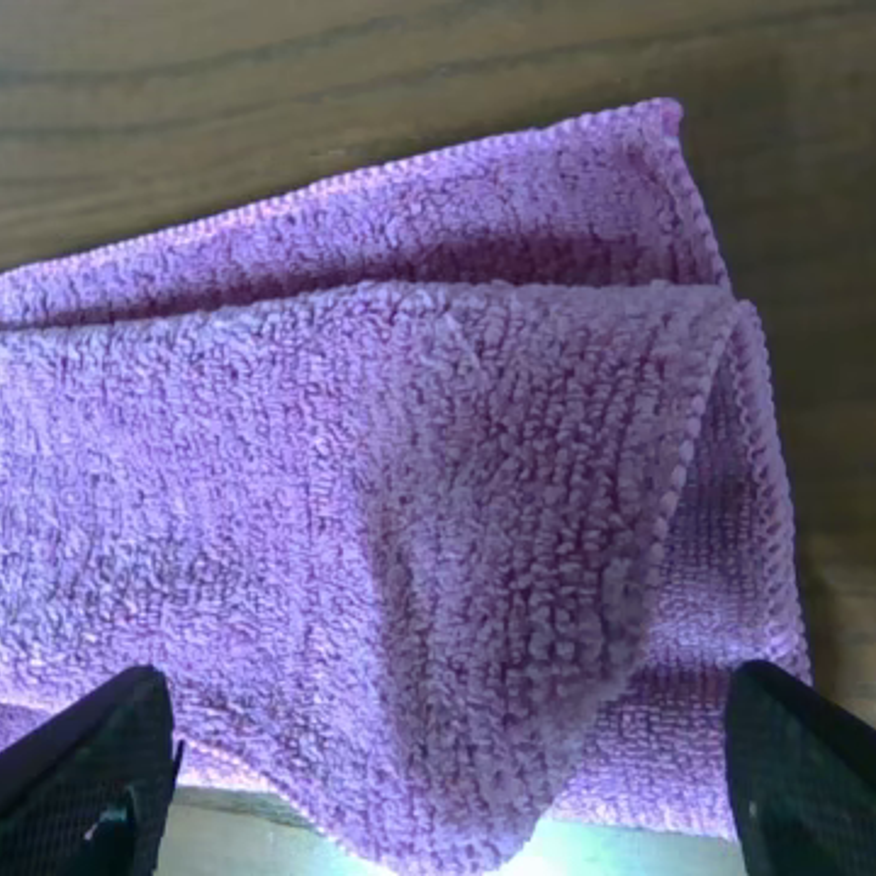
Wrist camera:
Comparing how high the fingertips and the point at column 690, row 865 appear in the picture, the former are higher.
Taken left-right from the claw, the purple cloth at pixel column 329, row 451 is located 1.7 cm to the left.
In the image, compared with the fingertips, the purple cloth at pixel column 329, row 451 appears higher.
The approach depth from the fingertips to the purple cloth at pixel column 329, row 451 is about 4.1 cm.
